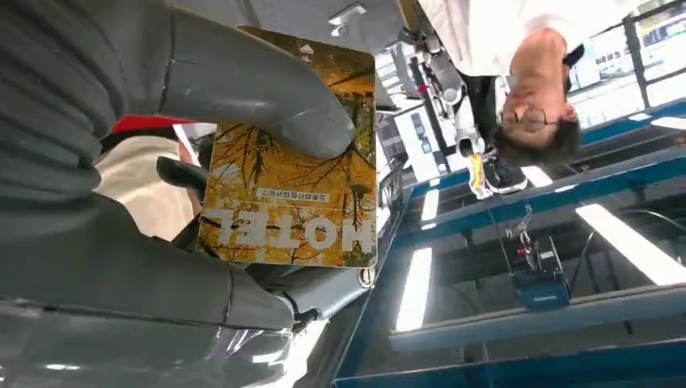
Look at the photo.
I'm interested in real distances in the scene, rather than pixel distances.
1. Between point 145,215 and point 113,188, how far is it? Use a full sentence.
The Euclidean distance from point 113,188 to point 145,215 measures 95 mm.
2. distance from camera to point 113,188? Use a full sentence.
Measured from the camera, point 113,188 is 773 mm away.
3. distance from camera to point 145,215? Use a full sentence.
Looking through the camera, point 145,215 is about 834 mm away.
